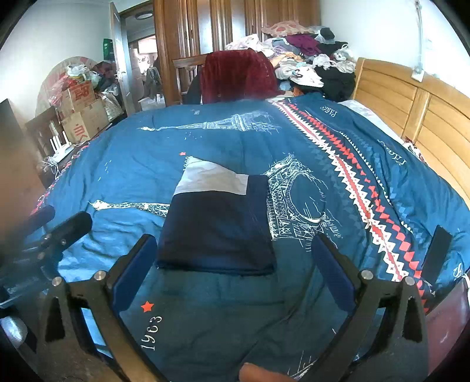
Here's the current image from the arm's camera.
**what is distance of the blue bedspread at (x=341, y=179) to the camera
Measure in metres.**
0.514

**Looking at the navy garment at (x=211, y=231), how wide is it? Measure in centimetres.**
25.4

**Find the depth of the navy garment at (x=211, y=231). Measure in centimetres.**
39.3

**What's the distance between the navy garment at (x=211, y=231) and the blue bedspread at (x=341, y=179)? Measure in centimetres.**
43.8

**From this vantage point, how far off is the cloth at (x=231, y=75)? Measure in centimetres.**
134.2

